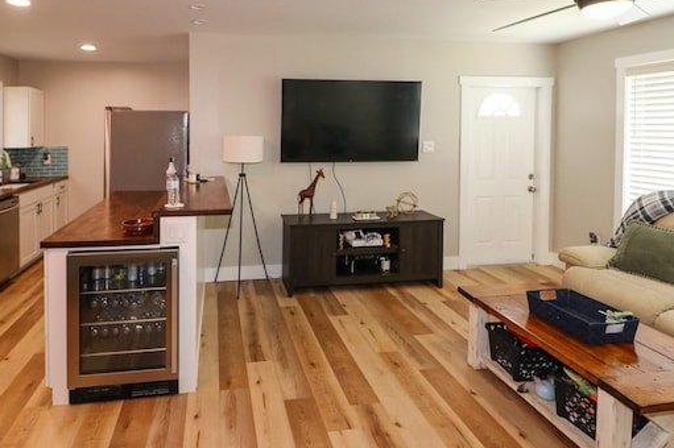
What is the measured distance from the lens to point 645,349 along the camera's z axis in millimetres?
2727

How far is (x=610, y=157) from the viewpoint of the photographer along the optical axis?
225 inches

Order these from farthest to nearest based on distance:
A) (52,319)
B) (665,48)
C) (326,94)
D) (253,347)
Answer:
(326,94) > (665,48) > (253,347) > (52,319)

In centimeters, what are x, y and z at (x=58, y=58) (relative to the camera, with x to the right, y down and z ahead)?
(-333, -198, 734)

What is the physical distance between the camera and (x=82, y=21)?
5.07 meters

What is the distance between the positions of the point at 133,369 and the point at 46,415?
463 millimetres

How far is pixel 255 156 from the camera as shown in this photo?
5335 millimetres

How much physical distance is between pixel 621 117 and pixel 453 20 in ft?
6.00

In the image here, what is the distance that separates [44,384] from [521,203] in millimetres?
5046

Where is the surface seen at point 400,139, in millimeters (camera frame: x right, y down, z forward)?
(638, -855, 6102)

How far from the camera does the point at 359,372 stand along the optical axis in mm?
3670

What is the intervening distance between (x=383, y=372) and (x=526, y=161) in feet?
12.6

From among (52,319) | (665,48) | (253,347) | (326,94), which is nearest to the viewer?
(52,319)

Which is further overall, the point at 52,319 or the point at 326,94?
the point at 326,94

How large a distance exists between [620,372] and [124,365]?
246cm

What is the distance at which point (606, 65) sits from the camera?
5697 millimetres

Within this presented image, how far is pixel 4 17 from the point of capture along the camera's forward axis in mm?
4954

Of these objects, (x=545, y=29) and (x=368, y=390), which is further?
(x=545, y=29)

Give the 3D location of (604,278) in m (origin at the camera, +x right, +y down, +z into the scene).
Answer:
(1.82, 0.37, 4.08)

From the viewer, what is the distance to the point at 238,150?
5.29 meters

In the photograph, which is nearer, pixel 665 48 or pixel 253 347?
pixel 253 347

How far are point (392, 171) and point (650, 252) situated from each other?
2757 mm

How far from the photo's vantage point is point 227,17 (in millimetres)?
4940
